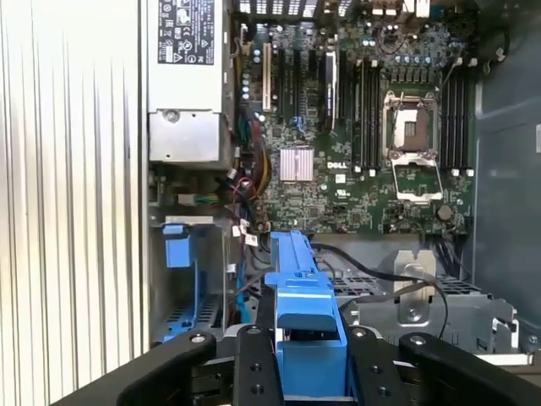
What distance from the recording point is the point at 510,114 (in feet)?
1.319

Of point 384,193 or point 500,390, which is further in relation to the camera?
point 384,193

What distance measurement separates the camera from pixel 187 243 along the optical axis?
321 millimetres

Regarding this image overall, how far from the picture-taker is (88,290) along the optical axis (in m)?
0.479

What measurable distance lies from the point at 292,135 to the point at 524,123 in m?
0.272

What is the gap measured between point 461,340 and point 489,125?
10.88 inches

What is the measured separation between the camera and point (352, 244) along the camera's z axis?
0.478m

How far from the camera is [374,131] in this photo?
45.6cm

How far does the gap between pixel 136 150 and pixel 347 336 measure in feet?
0.851

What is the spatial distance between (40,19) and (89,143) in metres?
0.180

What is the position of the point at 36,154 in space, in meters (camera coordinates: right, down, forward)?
(-0.335, -0.077, 0.476)

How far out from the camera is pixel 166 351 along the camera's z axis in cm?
9.9

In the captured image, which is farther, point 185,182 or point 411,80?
point 411,80

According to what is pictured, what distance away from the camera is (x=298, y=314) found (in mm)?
111

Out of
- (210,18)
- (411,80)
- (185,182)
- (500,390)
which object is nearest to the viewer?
(500,390)

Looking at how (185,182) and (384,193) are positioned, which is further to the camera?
(384,193)

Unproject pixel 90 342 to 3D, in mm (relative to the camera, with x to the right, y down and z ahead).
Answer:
(-261, 195, 481)

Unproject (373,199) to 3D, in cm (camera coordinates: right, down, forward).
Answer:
(14.3, -1.2, 46.4)

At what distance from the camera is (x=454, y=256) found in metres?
0.491

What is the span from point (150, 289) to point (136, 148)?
5.28 inches

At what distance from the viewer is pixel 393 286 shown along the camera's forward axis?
0.384 m

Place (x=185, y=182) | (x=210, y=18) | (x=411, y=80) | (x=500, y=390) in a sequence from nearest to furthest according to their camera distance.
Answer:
(x=500, y=390) < (x=210, y=18) < (x=185, y=182) < (x=411, y=80)

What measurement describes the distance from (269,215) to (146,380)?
0.378 metres
